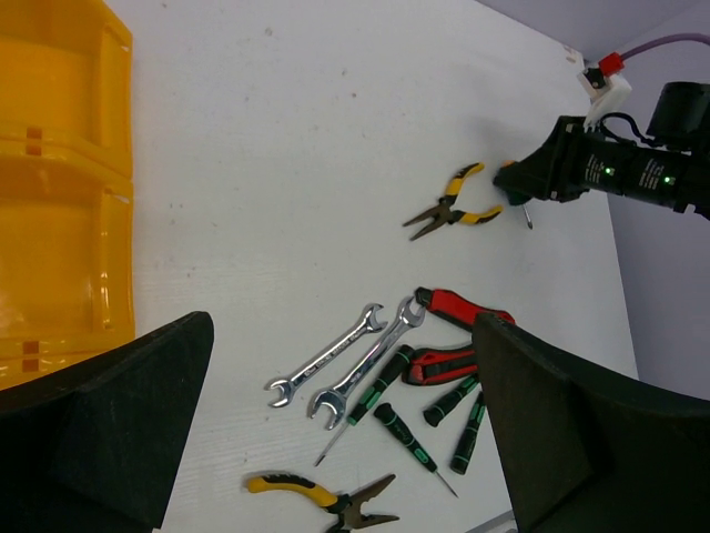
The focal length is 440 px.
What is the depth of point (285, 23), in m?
0.44
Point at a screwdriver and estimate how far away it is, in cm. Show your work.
Location: (397, 361)
Edge pixels: (315, 466), (410, 347)
Size in the image = √((410 - 315)² + (466 - 347)²) = 152 px
Physical size ≈ 14.6 cm
Distance = focal length · physical size / size in the image = 440 · 14.6 / 152 = 42.3 cm
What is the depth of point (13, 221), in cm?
29.1
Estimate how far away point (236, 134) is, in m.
0.39
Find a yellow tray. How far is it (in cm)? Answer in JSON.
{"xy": [64, 50], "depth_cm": 31.7}
